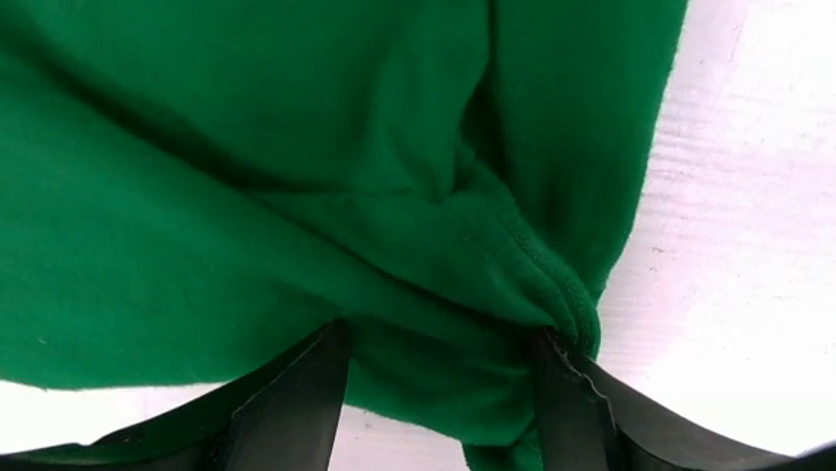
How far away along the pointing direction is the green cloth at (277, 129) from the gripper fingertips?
Looks like 1.5 centimetres.
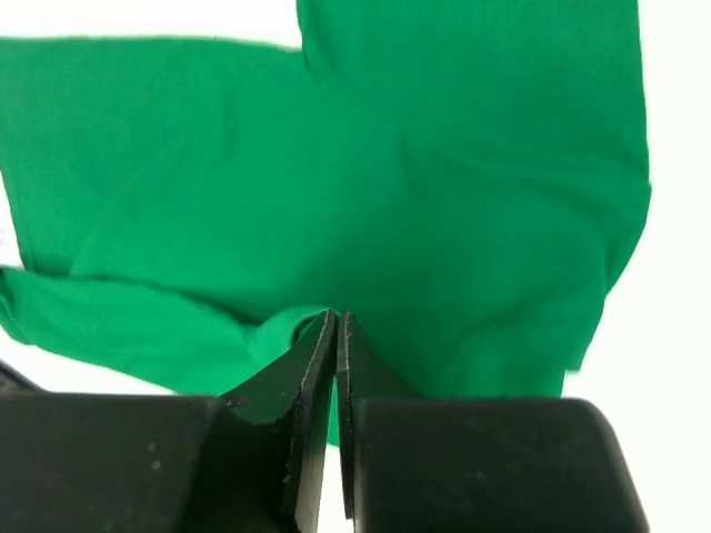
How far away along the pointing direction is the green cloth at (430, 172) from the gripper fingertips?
Looks like 13.5 centimetres.
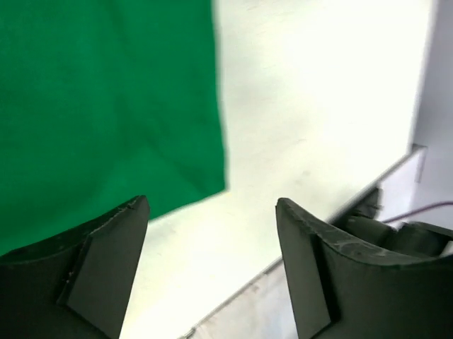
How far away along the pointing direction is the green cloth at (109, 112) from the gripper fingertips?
Looks like 5.7 centimetres.
